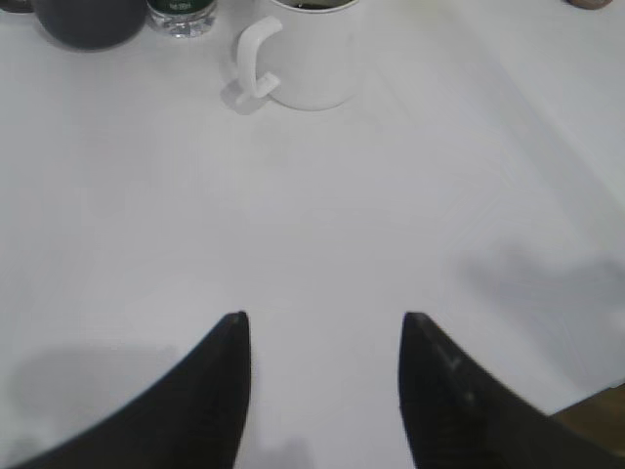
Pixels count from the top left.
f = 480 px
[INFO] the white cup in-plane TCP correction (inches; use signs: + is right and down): -0.4, -2.3
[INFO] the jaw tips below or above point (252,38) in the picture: below
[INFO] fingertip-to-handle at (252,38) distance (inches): 10.0
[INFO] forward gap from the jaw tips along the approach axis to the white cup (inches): 10.1
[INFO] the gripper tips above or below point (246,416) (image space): above
